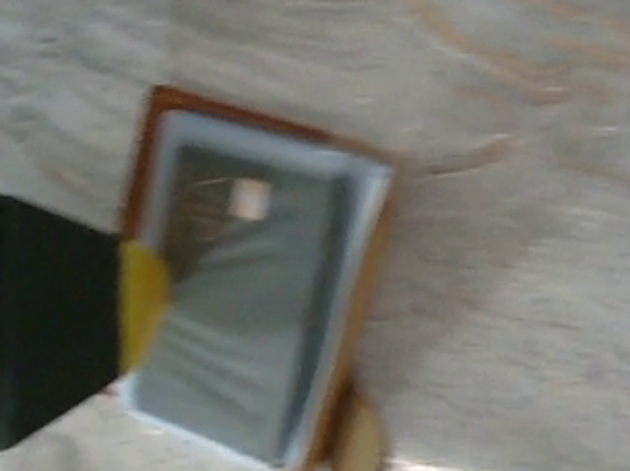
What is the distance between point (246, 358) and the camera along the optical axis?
236 millimetres

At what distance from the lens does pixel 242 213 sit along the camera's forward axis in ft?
0.756

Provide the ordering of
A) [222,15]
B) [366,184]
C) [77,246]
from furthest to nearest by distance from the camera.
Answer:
[222,15] → [366,184] → [77,246]

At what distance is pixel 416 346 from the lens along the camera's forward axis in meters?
0.238

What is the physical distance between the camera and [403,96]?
230mm

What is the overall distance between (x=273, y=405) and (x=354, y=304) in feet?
0.127

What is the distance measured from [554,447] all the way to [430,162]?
88 mm

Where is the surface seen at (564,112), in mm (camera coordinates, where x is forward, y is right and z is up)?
(217, 66, 32)

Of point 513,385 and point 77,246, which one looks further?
point 513,385

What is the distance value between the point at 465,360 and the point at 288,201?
6.9 cm

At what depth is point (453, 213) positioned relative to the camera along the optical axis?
0.230 meters

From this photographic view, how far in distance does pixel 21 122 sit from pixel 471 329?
16.3 centimetres

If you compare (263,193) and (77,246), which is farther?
(263,193)

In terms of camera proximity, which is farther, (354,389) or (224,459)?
(224,459)

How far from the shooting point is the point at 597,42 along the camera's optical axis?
0.213 metres

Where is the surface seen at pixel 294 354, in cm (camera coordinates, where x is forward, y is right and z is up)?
(23.1, -0.6, -3.4)

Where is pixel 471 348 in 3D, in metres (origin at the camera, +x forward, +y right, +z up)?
(0.233, 0.045, -0.032)

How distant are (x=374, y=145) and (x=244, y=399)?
8.4cm

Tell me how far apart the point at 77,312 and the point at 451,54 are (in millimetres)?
121

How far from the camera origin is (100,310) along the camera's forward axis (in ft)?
0.650

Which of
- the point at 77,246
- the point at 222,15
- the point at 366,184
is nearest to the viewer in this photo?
the point at 77,246

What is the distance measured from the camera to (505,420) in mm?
233

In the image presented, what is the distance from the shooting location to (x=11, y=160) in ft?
0.894
